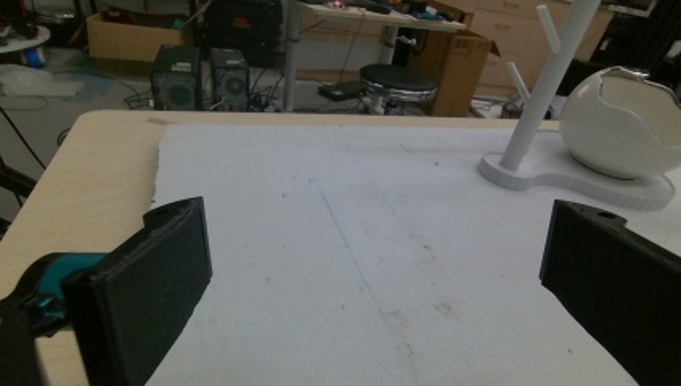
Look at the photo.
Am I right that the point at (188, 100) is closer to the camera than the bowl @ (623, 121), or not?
Nope.

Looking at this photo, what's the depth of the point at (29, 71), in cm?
~233cm.

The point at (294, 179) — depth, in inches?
~13in.

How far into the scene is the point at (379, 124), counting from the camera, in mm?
~478mm.

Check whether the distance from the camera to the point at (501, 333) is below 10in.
Yep.

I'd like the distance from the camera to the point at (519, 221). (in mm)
~326mm.

